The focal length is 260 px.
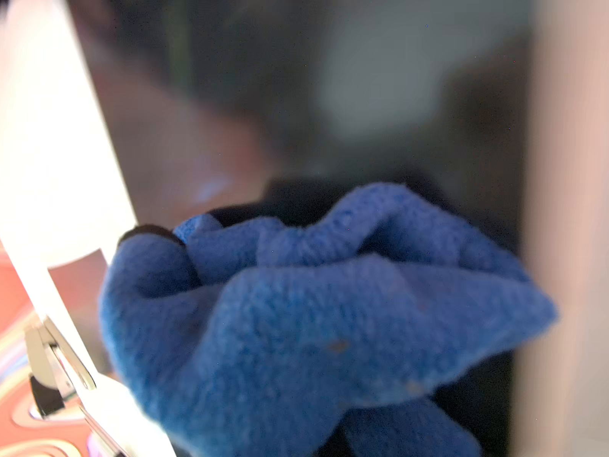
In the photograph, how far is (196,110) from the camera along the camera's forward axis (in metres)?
0.092

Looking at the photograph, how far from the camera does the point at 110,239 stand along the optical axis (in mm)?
176

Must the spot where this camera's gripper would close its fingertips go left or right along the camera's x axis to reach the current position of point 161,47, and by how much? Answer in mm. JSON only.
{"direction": "left", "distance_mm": 51}

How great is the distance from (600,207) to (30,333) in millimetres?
629

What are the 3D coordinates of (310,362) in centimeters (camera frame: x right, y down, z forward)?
(0.1, 2.8, 5.7)

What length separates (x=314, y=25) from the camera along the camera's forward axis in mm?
63

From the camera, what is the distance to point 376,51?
0.058 m

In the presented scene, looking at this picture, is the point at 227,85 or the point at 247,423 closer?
the point at 247,423

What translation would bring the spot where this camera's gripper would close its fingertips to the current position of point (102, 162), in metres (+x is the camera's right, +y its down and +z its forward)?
(-0.116, -0.086, 0.051)

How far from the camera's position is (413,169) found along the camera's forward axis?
0.203ft

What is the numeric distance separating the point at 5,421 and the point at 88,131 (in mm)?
664

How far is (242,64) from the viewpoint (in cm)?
7.6

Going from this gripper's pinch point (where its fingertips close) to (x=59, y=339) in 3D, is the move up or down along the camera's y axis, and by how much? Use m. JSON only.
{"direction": "down", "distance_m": 0.109}

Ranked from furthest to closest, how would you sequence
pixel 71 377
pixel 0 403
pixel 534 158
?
pixel 0 403 > pixel 71 377 > pixel 534 158

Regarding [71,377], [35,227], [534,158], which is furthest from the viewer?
[71,377]

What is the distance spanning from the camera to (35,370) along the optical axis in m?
0.352

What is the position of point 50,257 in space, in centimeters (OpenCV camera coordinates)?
(-29.0, 3.1, 28.8)

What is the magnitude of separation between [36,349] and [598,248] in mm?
586

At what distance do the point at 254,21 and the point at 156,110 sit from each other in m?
0.058

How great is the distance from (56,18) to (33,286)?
0.469m

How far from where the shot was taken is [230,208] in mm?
98

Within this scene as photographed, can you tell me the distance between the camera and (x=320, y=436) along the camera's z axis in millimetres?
59

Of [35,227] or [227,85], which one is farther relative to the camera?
[35,227]

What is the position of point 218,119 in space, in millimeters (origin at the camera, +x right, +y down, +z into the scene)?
(-30, -35, 88)

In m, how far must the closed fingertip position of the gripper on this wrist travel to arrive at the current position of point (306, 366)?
0.044

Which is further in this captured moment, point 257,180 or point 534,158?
point 257,180

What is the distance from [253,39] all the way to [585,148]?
0.078 m
